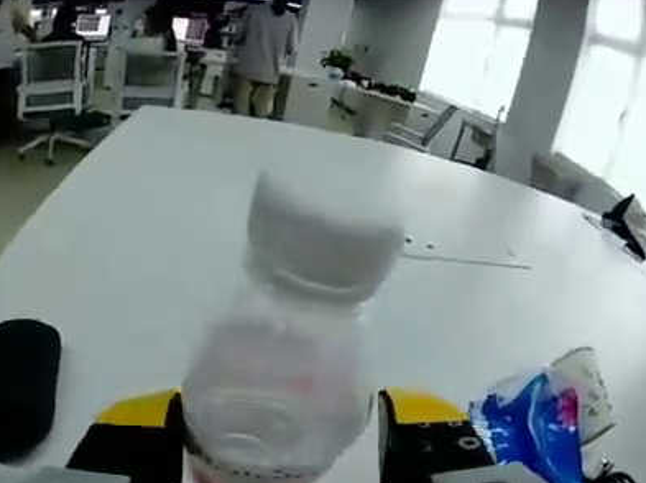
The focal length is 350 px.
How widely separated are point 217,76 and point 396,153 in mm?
2549

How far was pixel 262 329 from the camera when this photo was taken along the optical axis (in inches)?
2.62

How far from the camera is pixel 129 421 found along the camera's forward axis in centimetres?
7.8

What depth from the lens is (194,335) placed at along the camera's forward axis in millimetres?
241

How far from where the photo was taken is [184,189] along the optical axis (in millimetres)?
429

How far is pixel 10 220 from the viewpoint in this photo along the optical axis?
1.319m

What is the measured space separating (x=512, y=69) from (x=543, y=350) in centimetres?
361.9

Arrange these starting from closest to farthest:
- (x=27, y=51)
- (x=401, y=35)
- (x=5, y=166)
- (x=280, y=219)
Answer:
1. (x=280, y=219)
2. (x=27, y=51)
3. (x=5, y=166)
4. (x=401, y=35)

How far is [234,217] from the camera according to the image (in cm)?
40.1

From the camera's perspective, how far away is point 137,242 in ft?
1.018

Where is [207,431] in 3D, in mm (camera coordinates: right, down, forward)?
(-28, 49, 75)

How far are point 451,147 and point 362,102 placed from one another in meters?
1.110

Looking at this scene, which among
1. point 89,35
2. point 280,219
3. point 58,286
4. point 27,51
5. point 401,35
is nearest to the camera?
point 280,219

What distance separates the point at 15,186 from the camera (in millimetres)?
1580

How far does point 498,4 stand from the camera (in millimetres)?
2882

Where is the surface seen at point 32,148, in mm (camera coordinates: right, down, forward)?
(-2393, -792, 2054)

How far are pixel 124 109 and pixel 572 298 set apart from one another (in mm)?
2681

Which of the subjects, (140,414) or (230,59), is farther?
(230,59)

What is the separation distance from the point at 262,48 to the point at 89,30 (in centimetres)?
170.9

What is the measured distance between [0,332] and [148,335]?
0.372 ft

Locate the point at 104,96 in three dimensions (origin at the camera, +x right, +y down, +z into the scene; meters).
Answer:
(-2.111, -1.456, 2.697)

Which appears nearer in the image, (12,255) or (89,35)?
(12,255)

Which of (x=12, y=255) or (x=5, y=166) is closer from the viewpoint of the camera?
(x=12, y=255)
